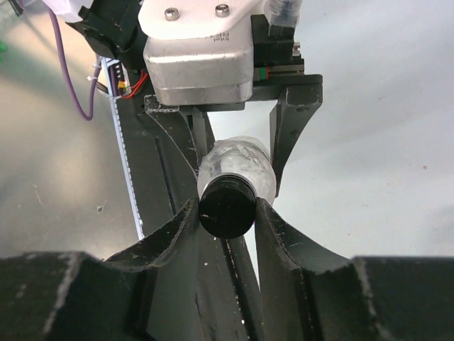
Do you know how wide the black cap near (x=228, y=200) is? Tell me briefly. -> 25 mm or so.
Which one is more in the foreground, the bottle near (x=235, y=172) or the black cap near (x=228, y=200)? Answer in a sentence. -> The black cap is the nearer one.
